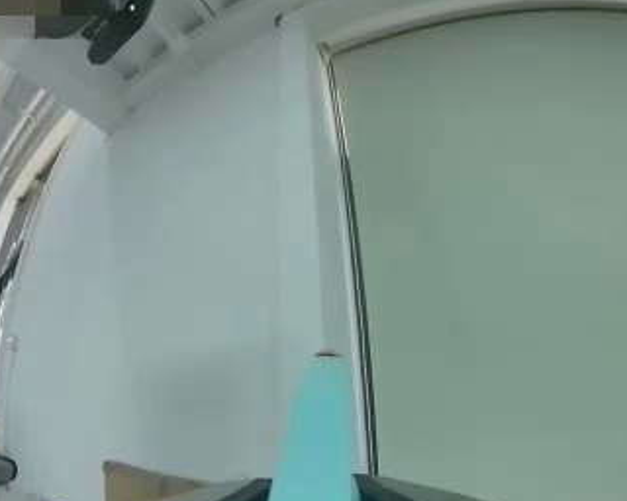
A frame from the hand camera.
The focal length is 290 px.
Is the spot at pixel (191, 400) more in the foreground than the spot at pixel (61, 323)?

yes

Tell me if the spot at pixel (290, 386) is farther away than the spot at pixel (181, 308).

no

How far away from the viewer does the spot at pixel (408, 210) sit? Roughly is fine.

773 mm

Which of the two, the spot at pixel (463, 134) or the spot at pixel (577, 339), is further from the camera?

the spot at pixel (463, 134)

